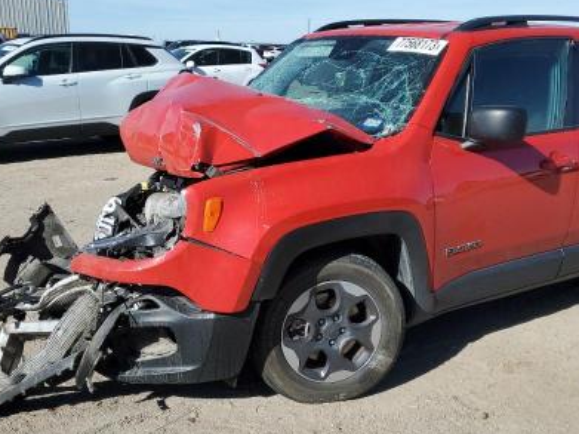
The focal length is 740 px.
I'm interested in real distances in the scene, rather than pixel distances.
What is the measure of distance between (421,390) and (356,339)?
0.54 m

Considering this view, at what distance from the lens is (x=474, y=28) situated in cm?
399

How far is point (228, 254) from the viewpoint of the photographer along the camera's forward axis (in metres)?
3.19

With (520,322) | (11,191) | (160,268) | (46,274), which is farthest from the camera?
(11,191)

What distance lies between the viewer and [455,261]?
3.81m

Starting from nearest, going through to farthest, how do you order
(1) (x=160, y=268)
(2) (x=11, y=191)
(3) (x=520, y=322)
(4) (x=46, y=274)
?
(1) (x=160, y=268) → (4) (x=46, y=274) → (3) (x=520, y=322) → (2) (x=11, y=191)

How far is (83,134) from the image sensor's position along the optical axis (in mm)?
11222

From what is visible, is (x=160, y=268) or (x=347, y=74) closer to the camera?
(x=160, y=268)

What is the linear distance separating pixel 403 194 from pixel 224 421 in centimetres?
138

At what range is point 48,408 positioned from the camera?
143 inches

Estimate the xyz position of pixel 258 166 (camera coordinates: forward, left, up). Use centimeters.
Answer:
(334, 14, 23)

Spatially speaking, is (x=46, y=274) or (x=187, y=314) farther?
(x=46, y=274)

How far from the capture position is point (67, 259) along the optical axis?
4.04 meters

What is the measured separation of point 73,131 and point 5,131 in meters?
0.93

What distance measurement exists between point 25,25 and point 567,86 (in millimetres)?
39937

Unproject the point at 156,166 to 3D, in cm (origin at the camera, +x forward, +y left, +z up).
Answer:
(372, 66, 25)

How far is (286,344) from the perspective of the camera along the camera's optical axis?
3467 mm

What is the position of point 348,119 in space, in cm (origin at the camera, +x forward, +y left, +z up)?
(392, -32, 52)

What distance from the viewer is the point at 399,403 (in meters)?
3.70

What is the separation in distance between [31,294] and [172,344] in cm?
81

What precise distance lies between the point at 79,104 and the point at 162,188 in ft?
25.2

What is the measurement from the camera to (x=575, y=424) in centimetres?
350

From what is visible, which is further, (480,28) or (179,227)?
(480,28)
